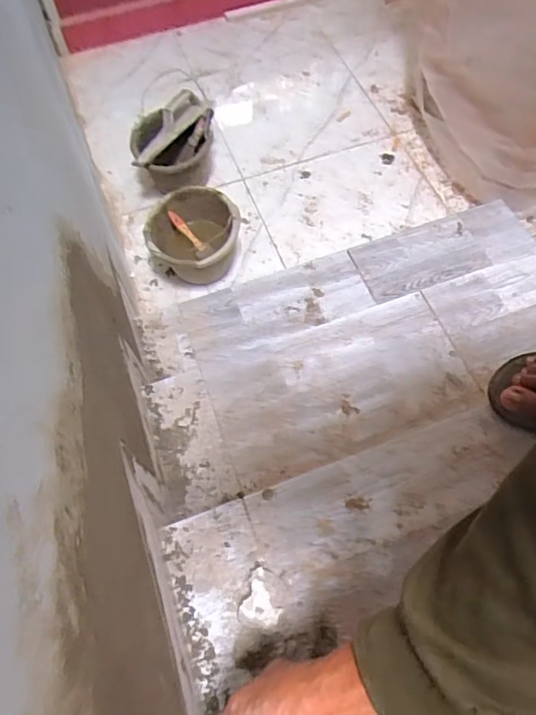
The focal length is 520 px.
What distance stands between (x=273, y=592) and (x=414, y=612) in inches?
8.87

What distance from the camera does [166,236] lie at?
129.5 centimetres

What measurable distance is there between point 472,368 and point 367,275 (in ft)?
1.238

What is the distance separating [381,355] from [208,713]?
548 millimetres

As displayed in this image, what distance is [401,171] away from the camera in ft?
5.025

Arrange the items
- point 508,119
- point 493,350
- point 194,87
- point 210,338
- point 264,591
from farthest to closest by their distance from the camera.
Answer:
point 194,87 > point 508,119 > point 210,338 > point 493,350 > point 264,591

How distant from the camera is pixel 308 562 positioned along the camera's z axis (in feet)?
1.735

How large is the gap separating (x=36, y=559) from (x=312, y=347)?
64.4 cm

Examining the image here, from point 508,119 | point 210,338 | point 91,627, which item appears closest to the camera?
point 91,627

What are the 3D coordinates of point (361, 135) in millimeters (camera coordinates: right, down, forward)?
(288, -680, 1593)

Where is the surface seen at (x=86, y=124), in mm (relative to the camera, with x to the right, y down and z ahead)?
(-547, -702, 1569)

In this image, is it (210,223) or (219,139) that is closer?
(210,223)

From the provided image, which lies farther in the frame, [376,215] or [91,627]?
[376,215]

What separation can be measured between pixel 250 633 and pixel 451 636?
270mm

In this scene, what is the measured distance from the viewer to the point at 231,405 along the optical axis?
0.811 metres

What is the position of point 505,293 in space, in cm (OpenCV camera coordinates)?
(41.0, -11.0, 89.4)

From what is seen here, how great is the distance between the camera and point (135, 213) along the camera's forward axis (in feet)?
4.804

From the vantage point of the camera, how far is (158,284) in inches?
53.16

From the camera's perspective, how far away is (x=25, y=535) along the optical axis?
24.2 centimetres

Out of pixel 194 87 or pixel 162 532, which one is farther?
pixel 194 87

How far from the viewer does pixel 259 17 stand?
5.999ft

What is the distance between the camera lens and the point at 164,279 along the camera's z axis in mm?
1358

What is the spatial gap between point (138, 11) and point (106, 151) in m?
0.545
